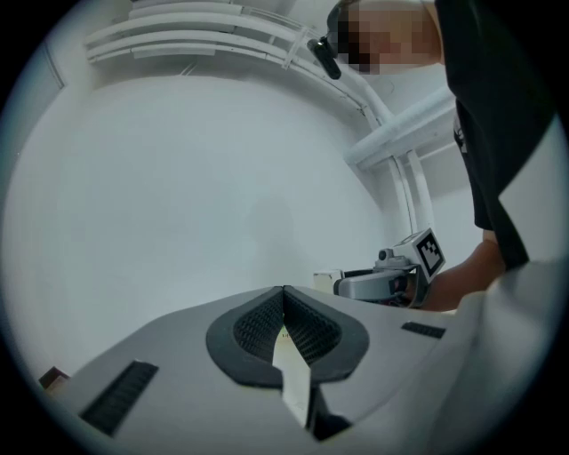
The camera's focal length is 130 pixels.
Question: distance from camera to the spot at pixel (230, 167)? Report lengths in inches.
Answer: 27.4 in

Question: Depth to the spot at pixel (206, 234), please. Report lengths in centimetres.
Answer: 58.6 cm

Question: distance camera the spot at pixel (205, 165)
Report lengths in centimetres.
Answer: 63.6 cm

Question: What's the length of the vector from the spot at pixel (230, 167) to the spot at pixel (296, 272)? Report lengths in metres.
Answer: 0.715 m

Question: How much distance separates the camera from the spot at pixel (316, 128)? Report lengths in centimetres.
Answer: 110.3 cm

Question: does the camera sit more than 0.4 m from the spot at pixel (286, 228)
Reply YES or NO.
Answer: YES

